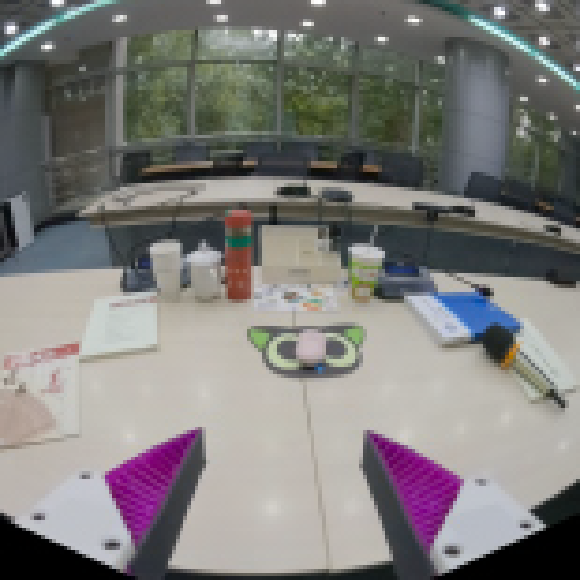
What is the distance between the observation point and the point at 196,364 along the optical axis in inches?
23.27

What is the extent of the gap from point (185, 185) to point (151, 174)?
149.8 centimetres

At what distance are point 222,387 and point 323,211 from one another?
1536mm

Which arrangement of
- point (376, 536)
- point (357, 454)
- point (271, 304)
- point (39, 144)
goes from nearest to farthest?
point (376, 536), point (357, 454), point (271, 304), point (39, 144)

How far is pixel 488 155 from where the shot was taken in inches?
132.39

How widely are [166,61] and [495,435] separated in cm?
583.0

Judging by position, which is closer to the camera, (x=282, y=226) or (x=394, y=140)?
(x=282, y=226)

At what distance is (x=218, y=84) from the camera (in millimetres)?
4408

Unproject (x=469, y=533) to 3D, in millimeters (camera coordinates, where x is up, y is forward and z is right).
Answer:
(-68, 62, 52)

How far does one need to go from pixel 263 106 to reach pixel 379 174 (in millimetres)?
2379

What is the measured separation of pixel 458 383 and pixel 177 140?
5359 millimetres

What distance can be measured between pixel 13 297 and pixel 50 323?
320 millimetres

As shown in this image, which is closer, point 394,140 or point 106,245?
point 106,245

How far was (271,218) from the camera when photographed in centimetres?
194.7

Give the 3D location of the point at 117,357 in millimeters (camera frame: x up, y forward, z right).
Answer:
(-132, 592, -351)

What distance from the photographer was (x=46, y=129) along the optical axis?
3796 millimetres

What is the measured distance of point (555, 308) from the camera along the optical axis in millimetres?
897

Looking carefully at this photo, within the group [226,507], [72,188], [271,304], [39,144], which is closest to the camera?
[226,507]

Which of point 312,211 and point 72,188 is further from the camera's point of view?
point 72,188

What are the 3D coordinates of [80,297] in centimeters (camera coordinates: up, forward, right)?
(-1.1, 79.5, -59.5)

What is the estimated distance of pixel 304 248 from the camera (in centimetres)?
94.3

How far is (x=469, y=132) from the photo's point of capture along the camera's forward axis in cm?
337.7

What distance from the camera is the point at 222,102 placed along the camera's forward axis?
15.023ft
